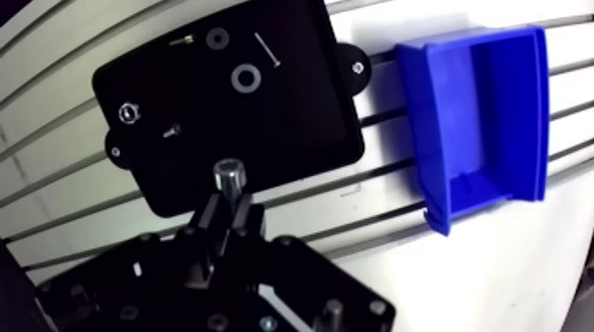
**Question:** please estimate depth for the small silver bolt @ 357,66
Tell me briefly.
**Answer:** The estimated depth of the small silver bolt @ 357,66 from the camera is 9.9 inches.

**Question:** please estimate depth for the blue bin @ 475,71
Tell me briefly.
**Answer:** The estimated depth of the blue bin @ 475,71 from the camera is 10.3 inches.

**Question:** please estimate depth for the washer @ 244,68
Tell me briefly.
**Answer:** The estimated depth of the washer @ 244,68 from the camera is 10.0 inches.

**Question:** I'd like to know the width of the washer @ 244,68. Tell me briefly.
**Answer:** The estimated width of the washer @ 244,68 is 0.9 inches.

